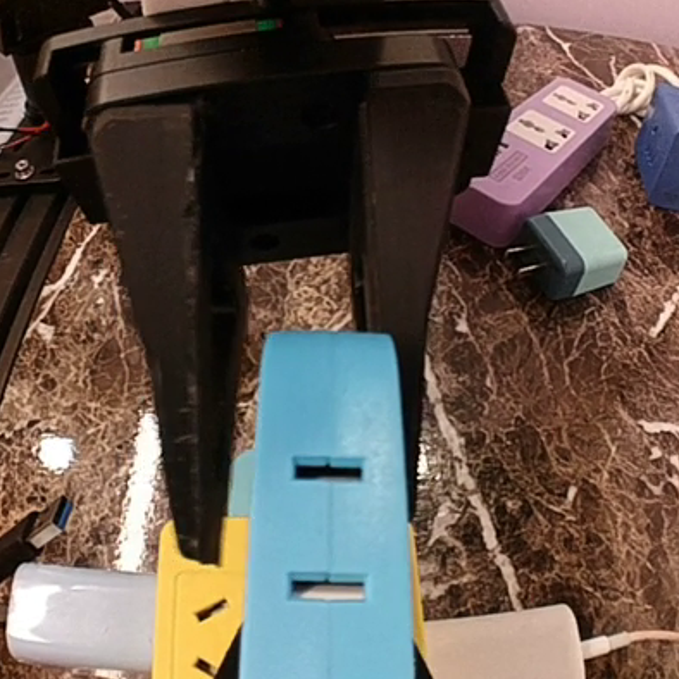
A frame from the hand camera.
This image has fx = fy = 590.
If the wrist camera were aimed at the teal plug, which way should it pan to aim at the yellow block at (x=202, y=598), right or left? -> left
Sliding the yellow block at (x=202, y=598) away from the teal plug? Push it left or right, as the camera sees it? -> left
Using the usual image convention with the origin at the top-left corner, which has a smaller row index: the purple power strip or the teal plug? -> the purple power strip
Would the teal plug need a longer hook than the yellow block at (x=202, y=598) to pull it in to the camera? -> yes
